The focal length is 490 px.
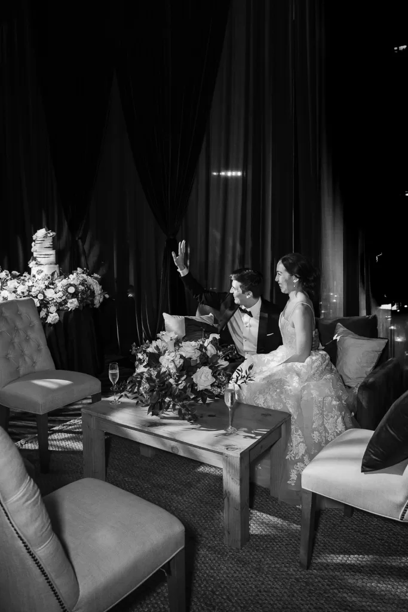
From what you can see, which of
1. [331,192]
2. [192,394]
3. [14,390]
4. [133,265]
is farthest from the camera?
[133,265]

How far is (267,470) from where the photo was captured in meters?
2.75

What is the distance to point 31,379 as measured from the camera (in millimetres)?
3236

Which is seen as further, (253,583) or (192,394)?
(192,394)

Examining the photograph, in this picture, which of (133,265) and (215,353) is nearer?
(215,353)

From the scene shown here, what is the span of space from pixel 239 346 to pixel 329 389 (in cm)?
144

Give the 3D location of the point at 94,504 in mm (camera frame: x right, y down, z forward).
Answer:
(-372, 675, 1665)

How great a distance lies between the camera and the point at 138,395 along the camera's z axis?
2723 millimetres

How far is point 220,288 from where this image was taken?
16.4 ft

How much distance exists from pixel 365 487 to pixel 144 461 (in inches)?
65.3

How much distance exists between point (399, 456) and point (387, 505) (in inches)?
7.2

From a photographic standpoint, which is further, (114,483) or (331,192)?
(331,192)

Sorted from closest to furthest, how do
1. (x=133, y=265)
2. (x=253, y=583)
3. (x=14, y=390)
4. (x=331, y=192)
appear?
1. (x=253, y=583)
2. (x=14, y=390)
3. (x=331, y=192)
4. (x=133, y=265)

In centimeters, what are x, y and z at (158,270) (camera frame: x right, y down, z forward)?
(-54, -42, 579)

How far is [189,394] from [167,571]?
94cm

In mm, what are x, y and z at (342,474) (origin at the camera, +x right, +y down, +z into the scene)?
(546, 662, 1925)

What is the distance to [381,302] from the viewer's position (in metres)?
3.83

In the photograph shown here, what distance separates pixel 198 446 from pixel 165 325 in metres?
1.98

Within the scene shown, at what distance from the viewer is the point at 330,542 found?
2.26 m

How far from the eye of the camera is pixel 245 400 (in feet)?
9.79

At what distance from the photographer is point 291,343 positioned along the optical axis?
10.4ft

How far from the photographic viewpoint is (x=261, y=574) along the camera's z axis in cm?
205

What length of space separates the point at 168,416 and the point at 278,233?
7.70ft
